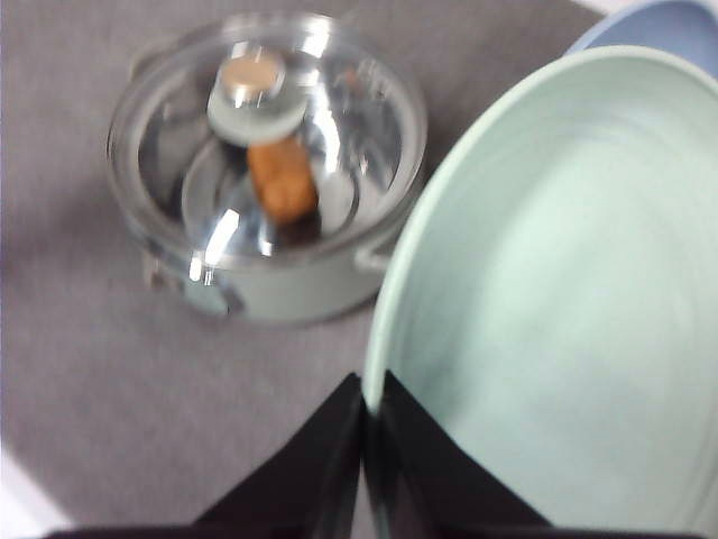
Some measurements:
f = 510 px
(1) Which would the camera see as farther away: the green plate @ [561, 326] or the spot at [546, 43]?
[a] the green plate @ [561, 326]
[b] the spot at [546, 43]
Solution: [b]
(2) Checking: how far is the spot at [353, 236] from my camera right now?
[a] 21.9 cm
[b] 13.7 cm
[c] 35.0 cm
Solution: [c]
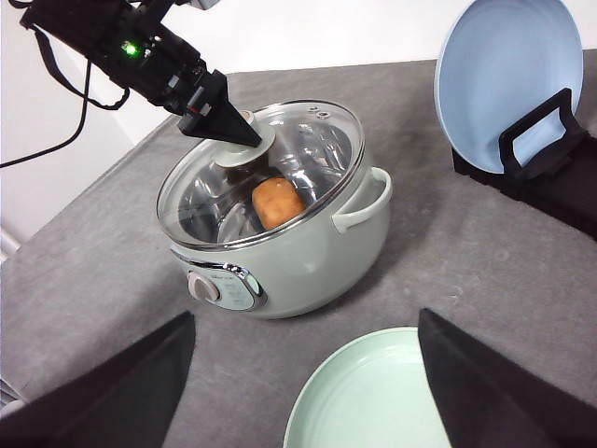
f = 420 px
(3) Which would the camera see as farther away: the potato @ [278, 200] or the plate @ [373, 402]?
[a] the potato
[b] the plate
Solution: [a]
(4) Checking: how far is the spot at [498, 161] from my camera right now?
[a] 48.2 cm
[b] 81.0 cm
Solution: [a]
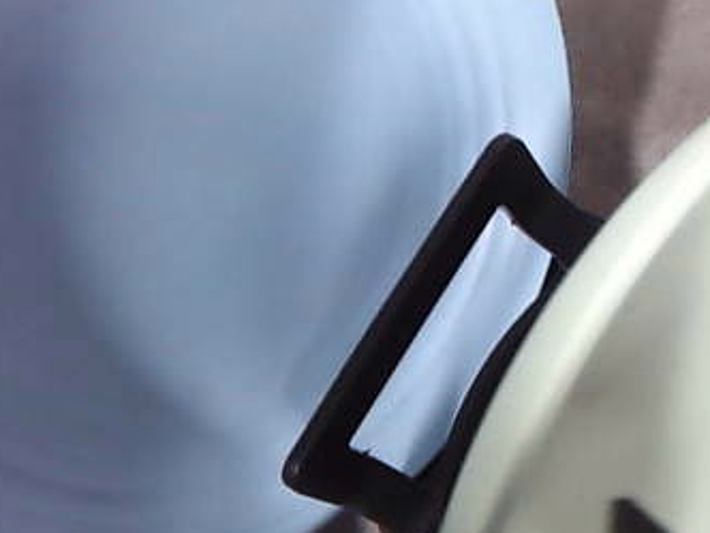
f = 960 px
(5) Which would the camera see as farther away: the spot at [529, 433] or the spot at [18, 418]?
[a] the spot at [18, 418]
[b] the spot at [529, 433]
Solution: [a]
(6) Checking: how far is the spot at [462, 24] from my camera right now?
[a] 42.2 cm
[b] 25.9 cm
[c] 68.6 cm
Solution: [b]
